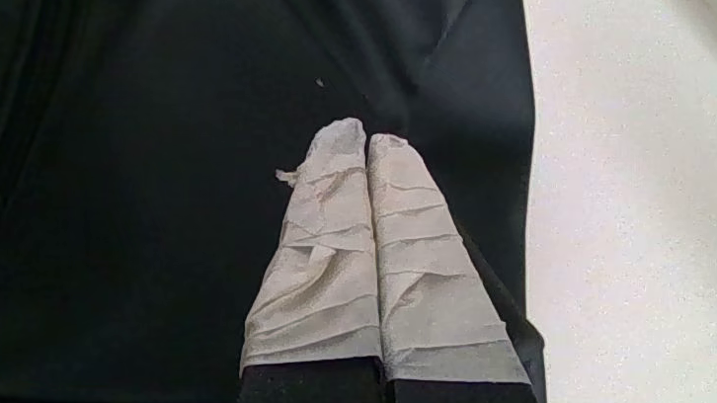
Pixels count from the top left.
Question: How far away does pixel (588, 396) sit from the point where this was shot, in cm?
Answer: 35.4 cm or so.

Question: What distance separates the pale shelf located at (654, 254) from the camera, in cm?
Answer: Its depth is about 42.1 cm.

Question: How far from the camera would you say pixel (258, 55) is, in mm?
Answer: Roughly 272 mm.

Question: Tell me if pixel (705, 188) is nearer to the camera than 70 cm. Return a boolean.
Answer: True

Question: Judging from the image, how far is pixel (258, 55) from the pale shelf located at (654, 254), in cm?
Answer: The distance is about 28.8 cm.

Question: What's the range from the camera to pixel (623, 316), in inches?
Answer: Pixel (623, 316) sits about 15.3 in away.

